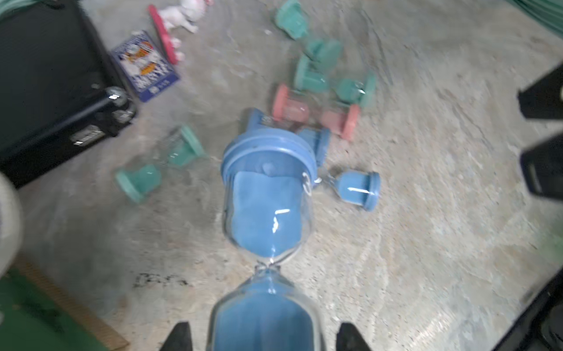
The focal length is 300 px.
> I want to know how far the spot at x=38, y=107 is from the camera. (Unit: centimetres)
32.9 cm
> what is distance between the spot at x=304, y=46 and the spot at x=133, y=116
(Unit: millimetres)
262 mm
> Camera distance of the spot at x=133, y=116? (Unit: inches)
14.8 in
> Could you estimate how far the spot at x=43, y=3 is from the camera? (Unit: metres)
0.376 m
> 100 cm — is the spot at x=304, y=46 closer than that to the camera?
Yes
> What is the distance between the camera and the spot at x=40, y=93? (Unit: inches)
13.2 in
